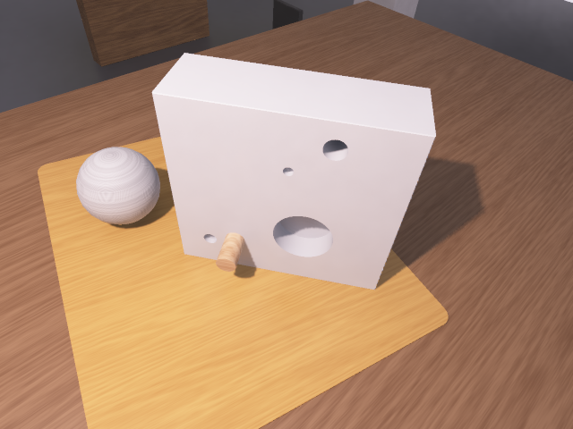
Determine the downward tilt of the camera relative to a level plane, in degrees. 46 degrees
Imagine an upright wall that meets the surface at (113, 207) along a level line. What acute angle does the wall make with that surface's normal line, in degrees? 80 degrees
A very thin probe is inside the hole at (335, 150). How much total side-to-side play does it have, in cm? 1.6 cm
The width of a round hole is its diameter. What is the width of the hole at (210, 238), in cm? 1.1 cm
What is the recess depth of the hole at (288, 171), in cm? 0.4 cm
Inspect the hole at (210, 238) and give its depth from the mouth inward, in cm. 0.5 cm
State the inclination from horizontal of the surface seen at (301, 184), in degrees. 90 degrees
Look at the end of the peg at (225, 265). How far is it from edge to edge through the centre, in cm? 1.6 cm
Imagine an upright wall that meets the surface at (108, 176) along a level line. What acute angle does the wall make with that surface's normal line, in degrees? 35 degrees
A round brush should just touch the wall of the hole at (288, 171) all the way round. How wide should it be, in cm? 0.7 cm
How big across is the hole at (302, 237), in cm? 4.6 cm
